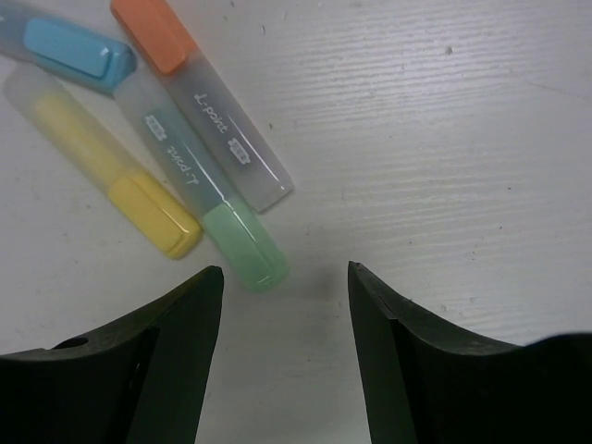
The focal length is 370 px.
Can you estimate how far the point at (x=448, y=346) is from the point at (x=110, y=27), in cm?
around 20.0 cm
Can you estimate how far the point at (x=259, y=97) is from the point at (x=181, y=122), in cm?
around 3.8 cm
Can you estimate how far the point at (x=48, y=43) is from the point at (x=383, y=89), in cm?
around 15.4 cm
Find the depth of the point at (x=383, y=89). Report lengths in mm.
around 168 mm
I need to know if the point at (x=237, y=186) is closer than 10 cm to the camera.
no
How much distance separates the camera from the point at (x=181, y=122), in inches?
around 6.6 in
